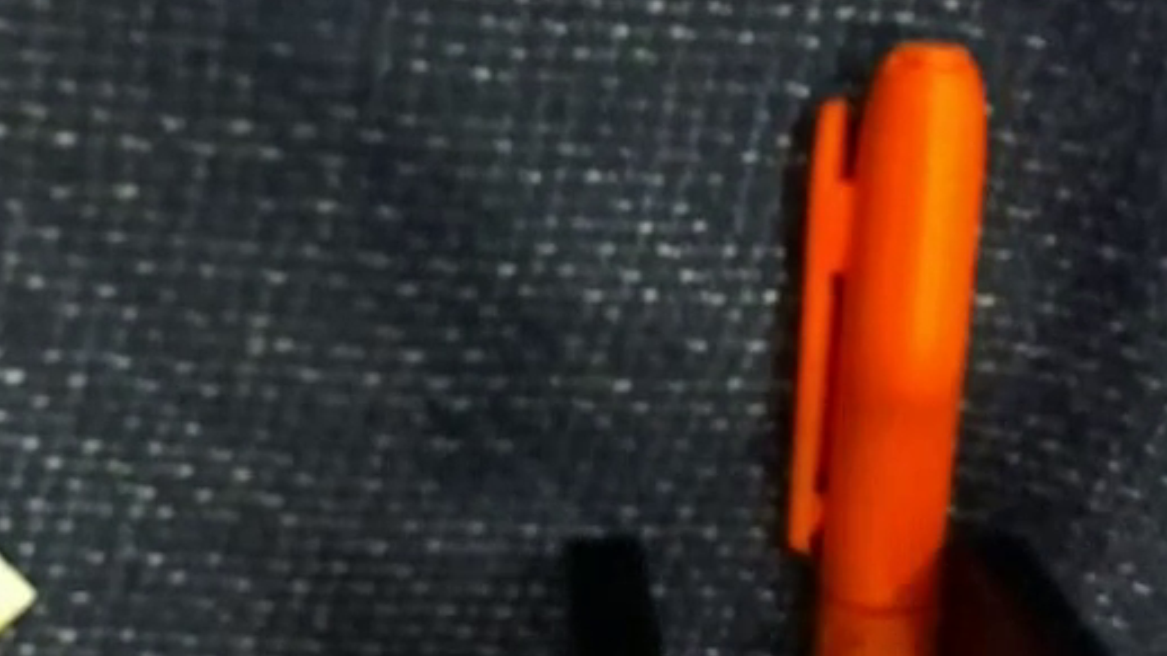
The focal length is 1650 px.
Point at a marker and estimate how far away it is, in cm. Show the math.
Location: (897, 179)
Edge pixels: (790, 510), (945, 526)
Apparent size = sqrt((945 - 790)**2 + (526 - 510)**2) = 156 px
Real size ~ 1.5 cm
Distance from the camera = focal length * real size / apparent size = 1650 * 1.5 / 156 = 15.9 cm
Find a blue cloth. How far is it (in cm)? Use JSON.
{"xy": [197, 21], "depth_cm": 14.8}
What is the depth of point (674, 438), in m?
0.167
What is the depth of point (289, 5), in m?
0.148
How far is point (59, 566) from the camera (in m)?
0.162
